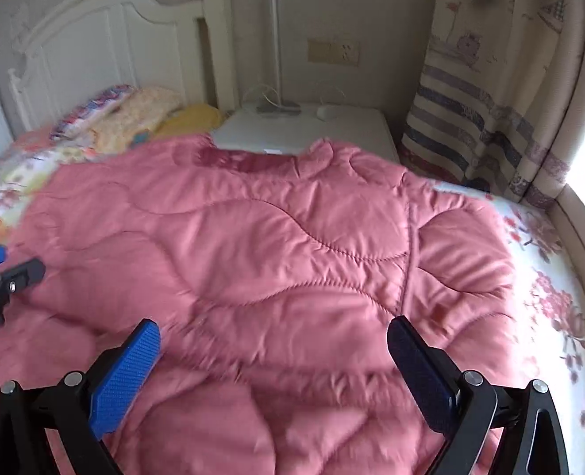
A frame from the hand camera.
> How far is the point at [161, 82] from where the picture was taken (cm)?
It's about 87.2 centimeters away.
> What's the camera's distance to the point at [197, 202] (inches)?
I'd estimate 7.5 inches.
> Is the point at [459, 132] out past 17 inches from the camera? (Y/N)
Y
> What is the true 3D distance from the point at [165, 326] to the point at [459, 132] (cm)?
Best guess: 70.8 centimeters.
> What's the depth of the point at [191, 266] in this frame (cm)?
Roughly 16.0 centimeters.
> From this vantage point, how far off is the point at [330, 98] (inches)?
It's 34.9 inches away.
